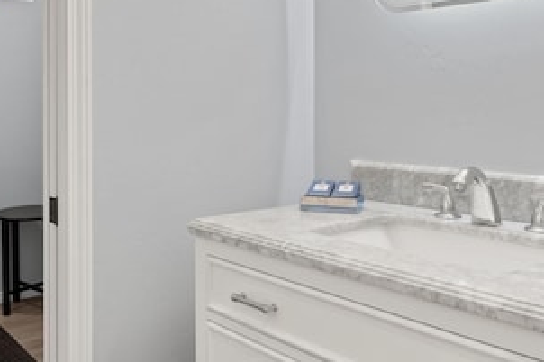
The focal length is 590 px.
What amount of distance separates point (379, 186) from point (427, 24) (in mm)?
453

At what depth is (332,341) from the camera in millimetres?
1091

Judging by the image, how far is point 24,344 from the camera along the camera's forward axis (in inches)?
118

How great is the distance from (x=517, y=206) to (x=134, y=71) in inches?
37.3

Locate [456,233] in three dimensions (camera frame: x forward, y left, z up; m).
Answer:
(1.38, -0.40, -0.11)

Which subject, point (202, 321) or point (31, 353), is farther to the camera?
point (31, 353)

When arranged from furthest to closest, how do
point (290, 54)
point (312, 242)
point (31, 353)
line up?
point (31, 353), point (290, 54), point (312, 242)

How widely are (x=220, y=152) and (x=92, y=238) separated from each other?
432 mm

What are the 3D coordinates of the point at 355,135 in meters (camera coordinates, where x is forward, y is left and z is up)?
(1.76, -0.24, 0.14)

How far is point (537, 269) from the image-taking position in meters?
1.00

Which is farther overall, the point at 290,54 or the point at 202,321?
the point at 290,54

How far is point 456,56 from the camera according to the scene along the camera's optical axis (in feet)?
4.96

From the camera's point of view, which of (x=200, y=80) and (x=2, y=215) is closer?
(x=200, y=80)

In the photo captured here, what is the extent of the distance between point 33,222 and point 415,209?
2.71m

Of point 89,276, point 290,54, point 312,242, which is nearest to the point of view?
point 312,242

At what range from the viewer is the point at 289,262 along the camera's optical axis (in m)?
1.15

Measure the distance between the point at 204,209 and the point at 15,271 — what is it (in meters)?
2.35

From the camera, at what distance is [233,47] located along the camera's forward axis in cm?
165

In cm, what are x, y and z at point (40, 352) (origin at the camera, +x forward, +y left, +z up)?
(292, 114, -83)

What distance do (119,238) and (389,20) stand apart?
36.5 inches

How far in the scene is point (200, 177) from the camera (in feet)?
5.25

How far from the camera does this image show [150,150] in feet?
4.86

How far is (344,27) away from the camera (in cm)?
175
